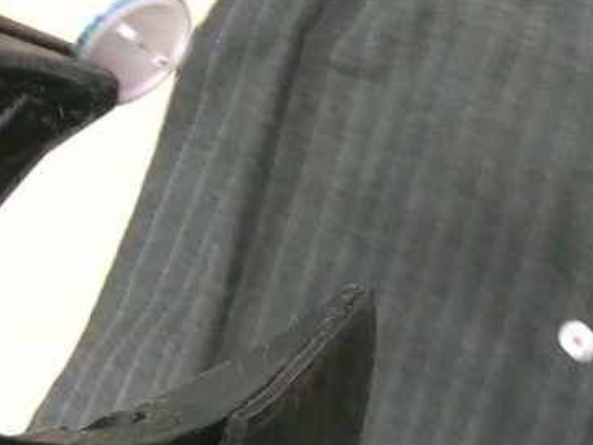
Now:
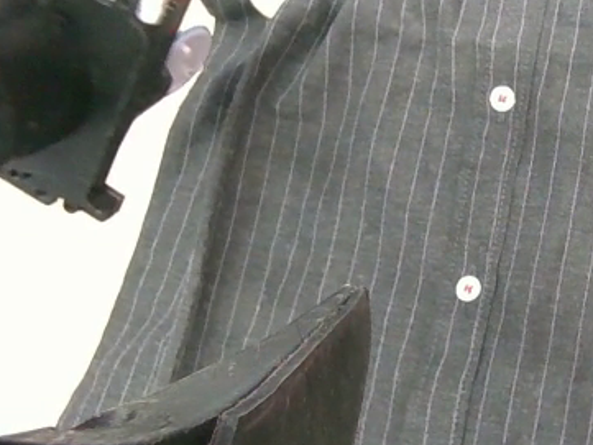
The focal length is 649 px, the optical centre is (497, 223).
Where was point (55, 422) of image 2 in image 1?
[30, 414]
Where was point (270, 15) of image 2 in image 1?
out of view
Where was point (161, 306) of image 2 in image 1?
[167, 296]
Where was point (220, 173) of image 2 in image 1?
[253, 141]
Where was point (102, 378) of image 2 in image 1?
[91, 374]
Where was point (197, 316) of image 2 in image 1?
[217, 322]
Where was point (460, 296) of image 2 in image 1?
[564, 346]
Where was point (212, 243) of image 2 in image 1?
[238, 231]
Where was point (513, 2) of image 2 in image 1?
out of view
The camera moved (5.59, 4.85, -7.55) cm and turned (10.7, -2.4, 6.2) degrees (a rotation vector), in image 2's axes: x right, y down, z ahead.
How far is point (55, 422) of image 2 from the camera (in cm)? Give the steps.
Match in image 1: (30, 414)
Lens distortion: too large to triangulate
Depth by eye ~ 33.8 cm
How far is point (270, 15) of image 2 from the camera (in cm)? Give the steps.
Match in image 1: out of view, so can't triangulate
Depth by eye ~ 33.1 cm
